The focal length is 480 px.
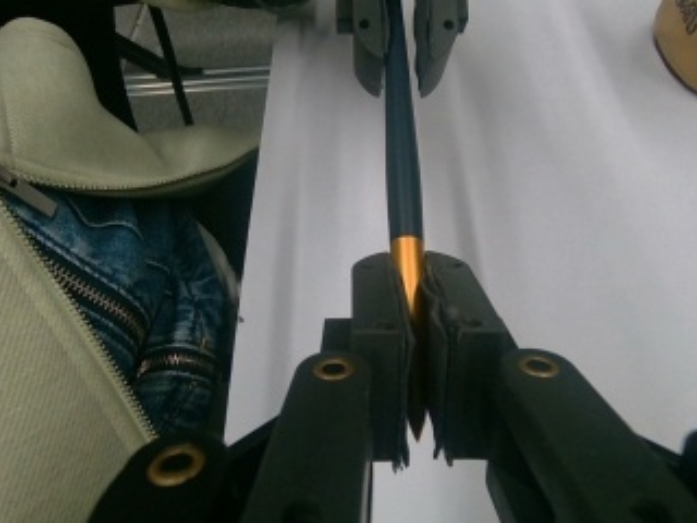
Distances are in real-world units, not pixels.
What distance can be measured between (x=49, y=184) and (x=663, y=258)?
0.903 feet

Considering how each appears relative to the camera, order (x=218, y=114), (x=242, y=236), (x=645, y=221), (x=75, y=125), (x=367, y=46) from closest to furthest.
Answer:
(x=367, y=46) → (x=645, y=221) → (x=75, y=125) → (x=242, y=236) → (x=218, y=114)

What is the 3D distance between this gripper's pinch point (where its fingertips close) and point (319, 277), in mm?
107

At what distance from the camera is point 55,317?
7.62 inches

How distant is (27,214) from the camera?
202mm

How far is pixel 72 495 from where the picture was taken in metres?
0.187

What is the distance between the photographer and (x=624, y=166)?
231mm

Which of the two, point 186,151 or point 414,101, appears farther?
point 186,151

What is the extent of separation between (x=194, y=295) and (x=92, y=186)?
0.078m

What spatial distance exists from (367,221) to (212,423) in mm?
136

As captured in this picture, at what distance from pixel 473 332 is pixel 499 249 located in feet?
0.495

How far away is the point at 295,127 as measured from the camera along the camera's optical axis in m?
0.266

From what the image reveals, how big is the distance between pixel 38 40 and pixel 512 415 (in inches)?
13.00

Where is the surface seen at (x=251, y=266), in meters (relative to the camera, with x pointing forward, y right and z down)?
(0.222, -0.045, 0.003)

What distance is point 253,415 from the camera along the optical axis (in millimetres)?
188

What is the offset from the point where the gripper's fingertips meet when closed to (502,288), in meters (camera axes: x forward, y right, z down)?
(0.092, 0.054, 0.005)

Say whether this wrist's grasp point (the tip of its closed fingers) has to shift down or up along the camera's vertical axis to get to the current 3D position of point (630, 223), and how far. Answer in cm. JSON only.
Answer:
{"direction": "up", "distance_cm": 2.4}

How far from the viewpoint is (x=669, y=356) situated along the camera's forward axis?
0.598 feet

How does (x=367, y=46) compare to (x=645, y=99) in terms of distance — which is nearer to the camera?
(x=367, y=46)

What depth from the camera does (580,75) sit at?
26.6 centimetres

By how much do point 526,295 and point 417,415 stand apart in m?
0.132

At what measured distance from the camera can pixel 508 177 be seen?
0.234 meters

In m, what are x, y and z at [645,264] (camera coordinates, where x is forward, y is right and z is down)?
(0.203, 0.131, 0.001)

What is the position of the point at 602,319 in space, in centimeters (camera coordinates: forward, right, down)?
(19.2, 10.6, 2.4)

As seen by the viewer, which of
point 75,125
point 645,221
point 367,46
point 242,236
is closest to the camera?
point 367,46

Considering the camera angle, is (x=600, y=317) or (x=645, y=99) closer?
(x=600, y=317)

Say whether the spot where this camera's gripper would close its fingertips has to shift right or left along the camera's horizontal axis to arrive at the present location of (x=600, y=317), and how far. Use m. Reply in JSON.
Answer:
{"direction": "right", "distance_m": 0.092}
